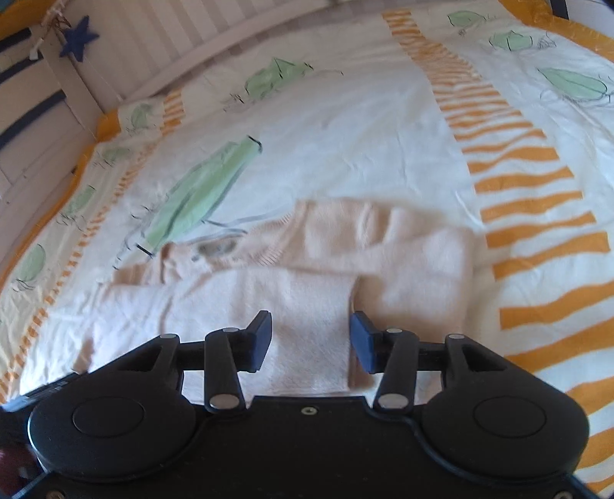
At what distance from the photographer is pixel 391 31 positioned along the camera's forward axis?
2.160 feet

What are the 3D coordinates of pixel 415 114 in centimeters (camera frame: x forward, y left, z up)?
(31.7, -13.3, 17.4)

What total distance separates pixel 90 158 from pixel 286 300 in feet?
3.800

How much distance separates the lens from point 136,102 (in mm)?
955

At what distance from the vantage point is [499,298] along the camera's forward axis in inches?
5.50

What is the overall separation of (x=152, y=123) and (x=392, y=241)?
1.113 metres

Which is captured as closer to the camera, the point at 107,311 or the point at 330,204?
the point at 330,204

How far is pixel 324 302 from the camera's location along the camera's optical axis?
0.170m

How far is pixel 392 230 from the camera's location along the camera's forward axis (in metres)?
0.195

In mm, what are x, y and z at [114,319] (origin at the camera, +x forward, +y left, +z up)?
(280, 237, -82)

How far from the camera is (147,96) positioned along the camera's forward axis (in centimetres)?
97.9

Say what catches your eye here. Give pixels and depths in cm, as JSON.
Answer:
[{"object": "folded sleeve", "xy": [307, 326], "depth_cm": 16.6}]

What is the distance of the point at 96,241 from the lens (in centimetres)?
52.9

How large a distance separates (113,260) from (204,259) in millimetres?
282

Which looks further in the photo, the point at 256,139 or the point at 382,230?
the point at 256,139

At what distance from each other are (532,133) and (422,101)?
171mm

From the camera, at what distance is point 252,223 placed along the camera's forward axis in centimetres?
28.2

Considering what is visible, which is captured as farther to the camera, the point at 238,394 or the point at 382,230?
the point at 382,230
